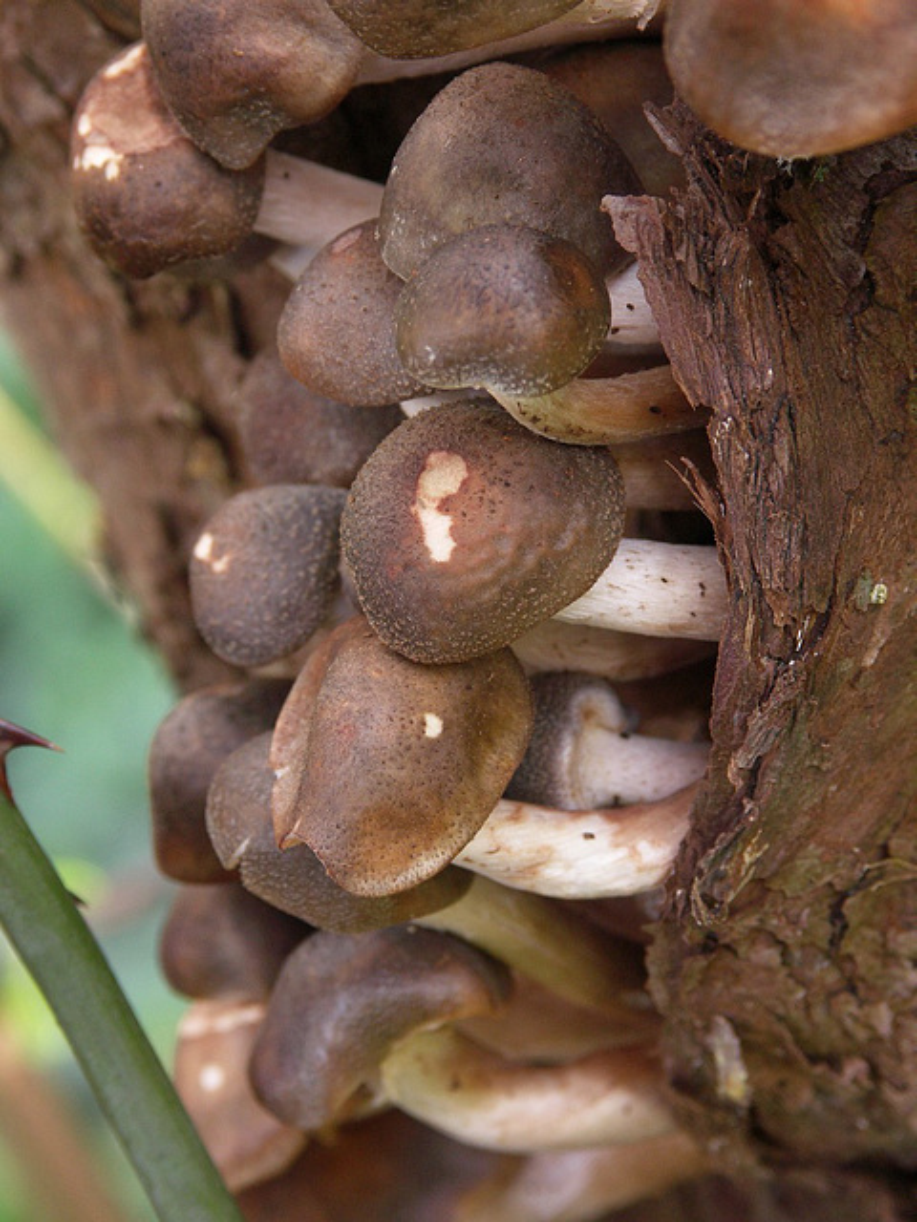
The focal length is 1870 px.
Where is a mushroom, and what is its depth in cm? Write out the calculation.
Location: (428, 902)
Edges: (207, 814), (639, 990)
Span in the image = sqrt((639 - 207)^2 + (990 - 814)^2) = 466 px
Actual span: about 7.0 cm
Depth = focal length * actual span / span in the image = 1870 * 7.0 / 466 = 28.1 cm
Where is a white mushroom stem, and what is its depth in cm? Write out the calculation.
Location: (526, 1096)
Edges: (381, 1077), (671, 1116)
Span in the image = sqrt((671 - 381)^2 + (1116 - 1077)^2) = 293 px
Actual span: about 5.0 cm
Depth = focal length * actual span / span in the image = 1870 * 5.0 / 293 = 31.9 cm
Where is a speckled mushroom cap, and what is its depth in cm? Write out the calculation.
Location: (476, 531)
Edges: (354, 579), (619, 474)
Span in the image = sqrt((619 - 354)^2 + (579 - 474)^2) = 285 px
Actual span: about 3.6 cm
Depth = focal length * actual span / span in the image = 1870 * 3.6 / 285 = 23.6 cm
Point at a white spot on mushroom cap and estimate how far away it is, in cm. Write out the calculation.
Location: (432, 497)
Edges: (434, 562), (442, 451)
Span in the image = sqrt((442 - 434)^2 + (562 - 451)^2) = 111 px
Actual span: about 1.4 cm
Depth = focal length * actual span / span in the image = 1870 * 1.4 / 111 = 23.6 cm
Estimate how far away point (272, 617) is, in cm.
27.6
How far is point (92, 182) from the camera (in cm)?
26.5
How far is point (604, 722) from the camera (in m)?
0.283
